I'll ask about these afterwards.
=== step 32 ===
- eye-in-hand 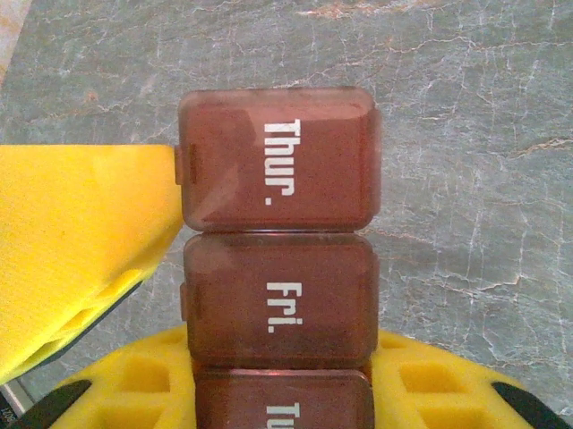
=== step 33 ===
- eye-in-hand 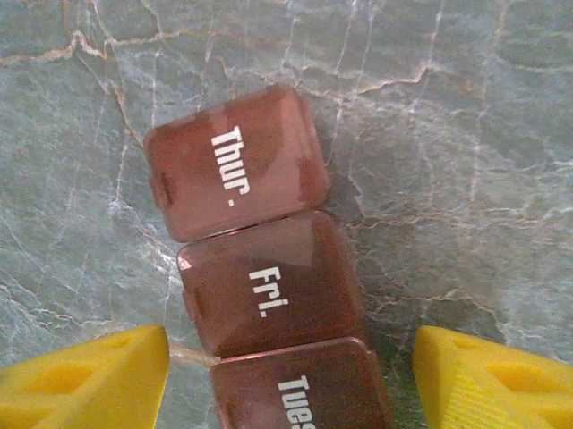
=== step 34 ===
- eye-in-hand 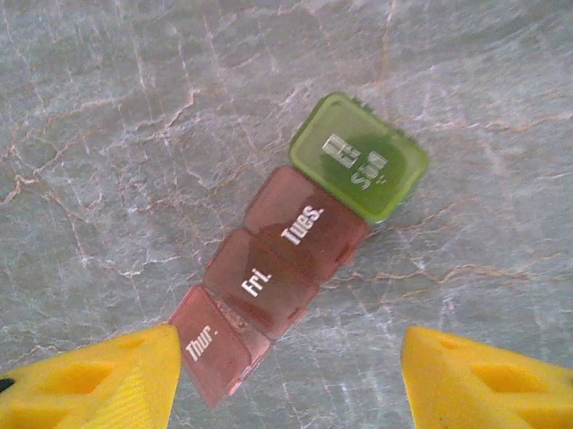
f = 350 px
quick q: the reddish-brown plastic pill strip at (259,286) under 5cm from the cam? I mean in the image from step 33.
No.

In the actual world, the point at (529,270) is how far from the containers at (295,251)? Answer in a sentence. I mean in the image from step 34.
The segment joining the point at (529,270) and the containers at (295,251) has a length of 8.8cm.

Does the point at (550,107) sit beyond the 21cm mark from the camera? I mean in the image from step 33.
No.

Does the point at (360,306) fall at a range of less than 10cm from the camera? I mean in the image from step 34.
No.

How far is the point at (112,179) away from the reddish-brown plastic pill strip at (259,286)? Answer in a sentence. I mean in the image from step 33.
Between the point at (112,179) and the reddish-brown plastic pill strip at (259,286), the distance is 6.6cm.

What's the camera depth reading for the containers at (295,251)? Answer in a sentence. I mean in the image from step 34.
The camera sees the containers at (295,251) at a depth of 12.4cm.

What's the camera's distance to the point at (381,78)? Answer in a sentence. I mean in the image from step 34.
The distance between the lens and the point at (381,78) is 13.2cm.

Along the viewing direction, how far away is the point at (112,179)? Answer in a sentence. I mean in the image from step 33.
The point at (112,179) appears at a camera distance of 11.2cm.

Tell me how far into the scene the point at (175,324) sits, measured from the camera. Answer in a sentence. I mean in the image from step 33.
Looking through the camera, the point at (175,324) is about 11.1cm away.

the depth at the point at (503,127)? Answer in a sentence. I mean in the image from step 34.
From the look of it, the point at (503,127) is 12.5cm from the camera.

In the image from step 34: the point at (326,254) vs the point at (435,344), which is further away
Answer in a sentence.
Of the point at (326,254) and the point at (435,344), the one sitting further away is the point at (326,254).

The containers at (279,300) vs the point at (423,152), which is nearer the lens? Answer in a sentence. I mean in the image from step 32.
Of the containers at (279,300) and the point at (423,152), nearest the camera position is the containers at (279,300).

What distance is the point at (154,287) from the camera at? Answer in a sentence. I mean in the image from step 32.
The camera is separated from the point at (154,287) by 26.6cm.

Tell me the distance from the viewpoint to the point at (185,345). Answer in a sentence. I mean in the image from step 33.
The distance between the lens and the point at (185,345) is 11.1cm.

